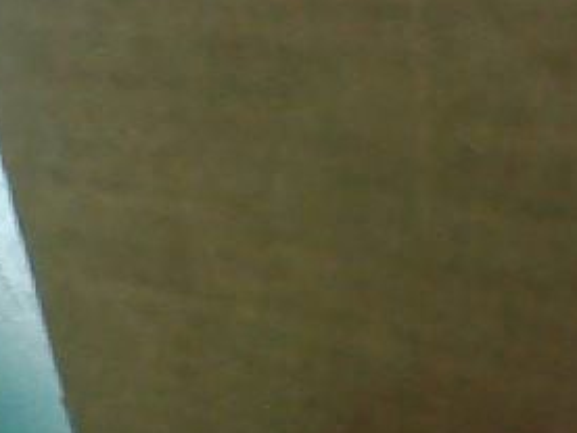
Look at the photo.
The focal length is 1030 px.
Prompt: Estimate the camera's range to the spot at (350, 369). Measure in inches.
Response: The range from the camera to the spot at (350, 369) is 4.5 inches.

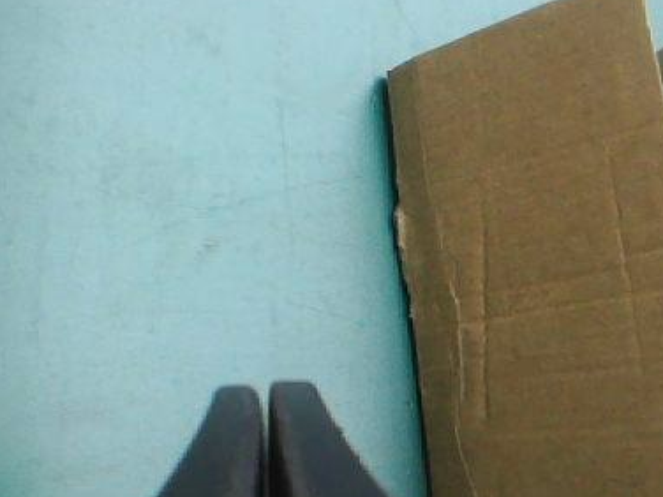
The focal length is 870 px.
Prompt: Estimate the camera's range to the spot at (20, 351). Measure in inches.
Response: The range from the camera to the spot at (20, 351) is 10.8 inches.

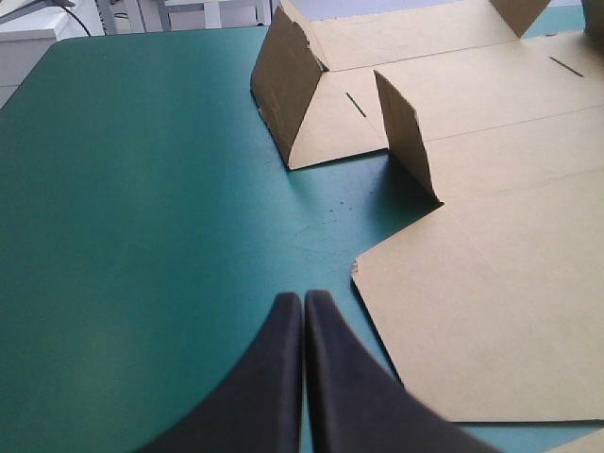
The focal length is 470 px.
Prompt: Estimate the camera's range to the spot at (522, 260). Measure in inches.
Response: The range from the camera to the spot at (522, 260) is 13.9 inches.

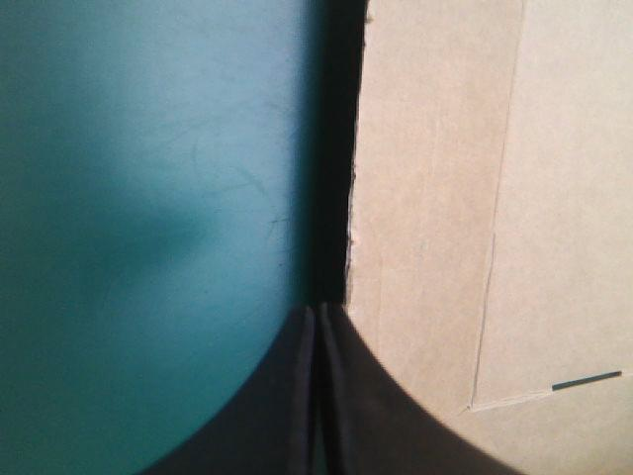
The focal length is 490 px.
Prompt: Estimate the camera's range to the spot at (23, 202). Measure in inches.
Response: The range from the camera to the spot at (23, 202) is 6.5 inches.

